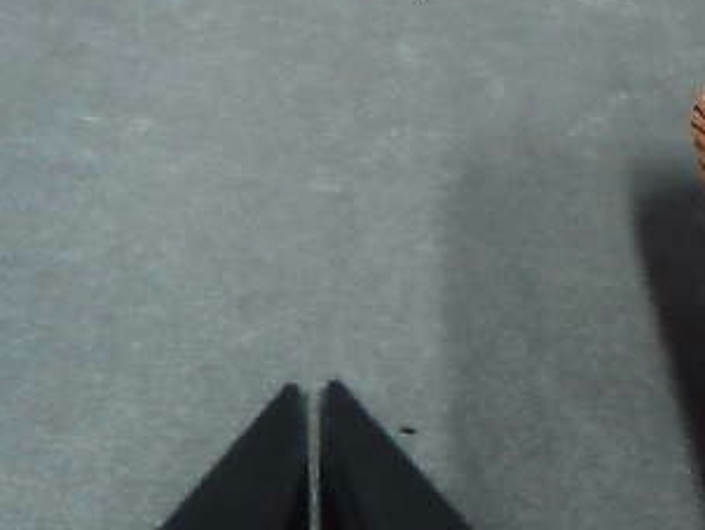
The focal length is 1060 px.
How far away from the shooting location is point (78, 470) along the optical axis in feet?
0.854

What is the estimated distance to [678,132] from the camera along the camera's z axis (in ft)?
1.300

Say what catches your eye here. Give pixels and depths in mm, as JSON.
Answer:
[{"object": "grey counter", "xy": [134, 130], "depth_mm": 369}]

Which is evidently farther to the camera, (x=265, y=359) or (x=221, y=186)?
(x=221, y=186)

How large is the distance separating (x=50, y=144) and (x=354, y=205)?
0.106 metres

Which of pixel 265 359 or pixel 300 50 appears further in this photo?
pixel 300 50

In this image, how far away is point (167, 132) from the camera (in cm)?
36.9

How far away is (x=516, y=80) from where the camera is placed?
0.416m

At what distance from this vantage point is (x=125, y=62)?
40.1cm

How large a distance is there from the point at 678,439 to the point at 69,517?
0.503 feet

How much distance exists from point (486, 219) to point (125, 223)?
0.380 feet

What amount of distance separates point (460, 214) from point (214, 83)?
113 mm

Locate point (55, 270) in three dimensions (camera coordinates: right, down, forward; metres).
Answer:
(-0.087, 0.002, 0.311)

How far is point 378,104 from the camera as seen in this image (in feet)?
1.294

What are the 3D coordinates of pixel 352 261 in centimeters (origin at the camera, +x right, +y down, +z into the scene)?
(0.0, -0.1, 32.6)

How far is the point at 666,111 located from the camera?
408mm

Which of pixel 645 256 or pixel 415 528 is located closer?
pixel 415 528

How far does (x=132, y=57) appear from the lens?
1.327ft
